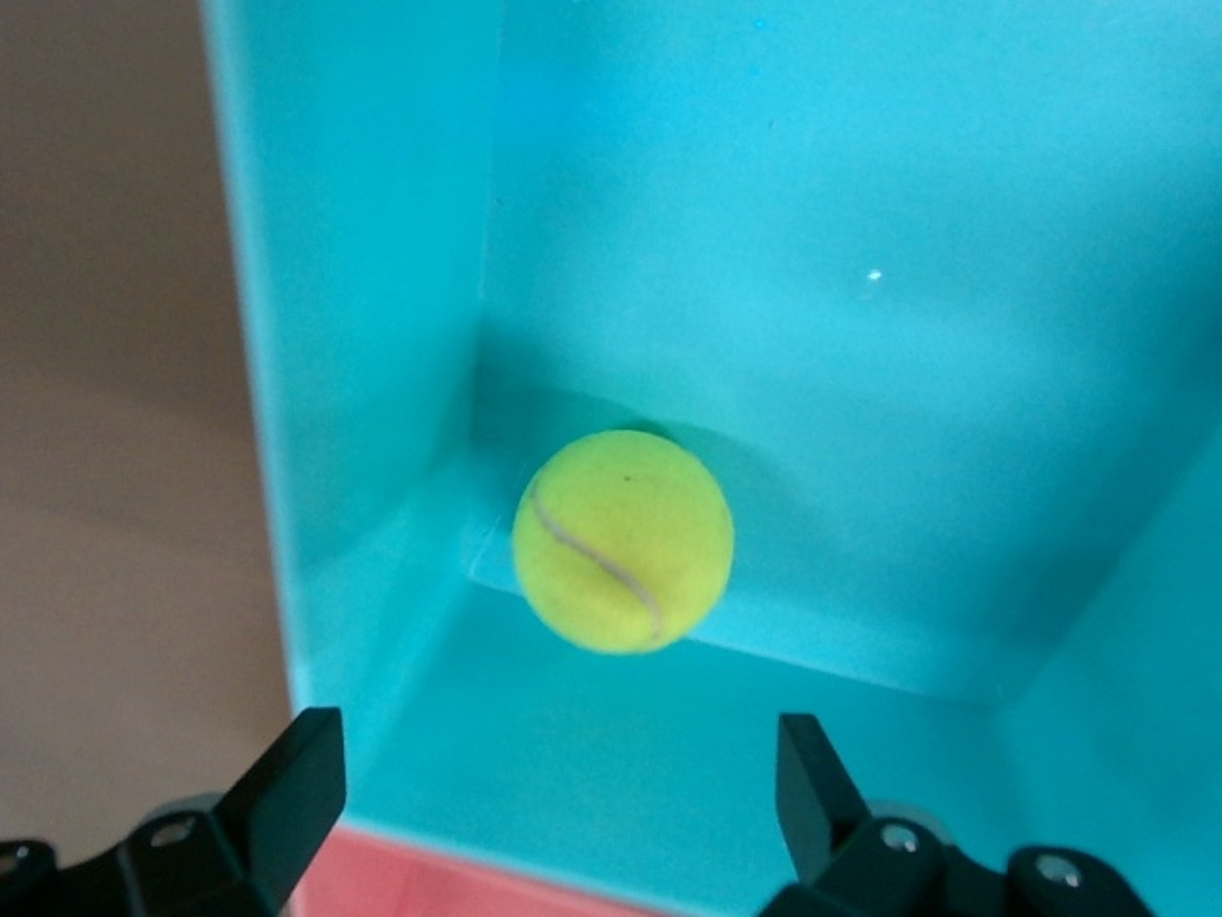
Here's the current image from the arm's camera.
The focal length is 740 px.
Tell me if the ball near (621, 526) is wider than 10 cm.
no
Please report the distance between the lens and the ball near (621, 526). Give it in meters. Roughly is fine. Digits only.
0.19
